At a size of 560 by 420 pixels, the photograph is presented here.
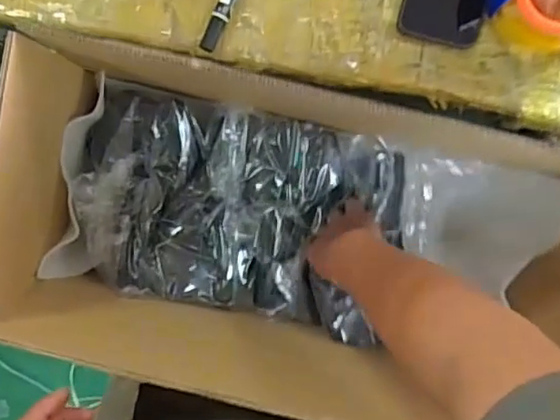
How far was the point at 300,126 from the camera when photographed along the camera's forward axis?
28.53 inches

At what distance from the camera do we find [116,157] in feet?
2.350

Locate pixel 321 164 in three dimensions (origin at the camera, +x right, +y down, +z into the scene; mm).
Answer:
(49, -55, 737)

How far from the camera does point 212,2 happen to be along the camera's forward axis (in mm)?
600

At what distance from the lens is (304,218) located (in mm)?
748

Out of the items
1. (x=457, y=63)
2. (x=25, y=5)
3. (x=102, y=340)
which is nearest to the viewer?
(x=25, y=5)

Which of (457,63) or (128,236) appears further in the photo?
(128,236)

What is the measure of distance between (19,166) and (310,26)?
1.028 ft

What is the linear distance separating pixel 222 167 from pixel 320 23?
20.6 cm

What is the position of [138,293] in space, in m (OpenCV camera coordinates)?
(-0.169, 0.100, 0.700)

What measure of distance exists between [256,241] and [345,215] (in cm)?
11.4

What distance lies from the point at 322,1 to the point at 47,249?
0.397 m

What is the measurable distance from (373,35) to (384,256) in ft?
0.771

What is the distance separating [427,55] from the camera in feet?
2.035

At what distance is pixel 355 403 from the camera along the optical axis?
587 mm

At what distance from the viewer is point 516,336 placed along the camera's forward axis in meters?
0.368

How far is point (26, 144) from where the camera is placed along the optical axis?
1.754 feet

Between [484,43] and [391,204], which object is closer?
[484,43]

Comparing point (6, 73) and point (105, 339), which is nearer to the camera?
point (6, 73)

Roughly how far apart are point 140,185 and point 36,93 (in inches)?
8.15

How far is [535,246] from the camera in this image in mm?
726

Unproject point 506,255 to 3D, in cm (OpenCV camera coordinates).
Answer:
(26.8, 5.5, 74.7)

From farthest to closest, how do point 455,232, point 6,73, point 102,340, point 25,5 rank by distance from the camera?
point 455,232
point 102,340
point 25,5
point 6,73
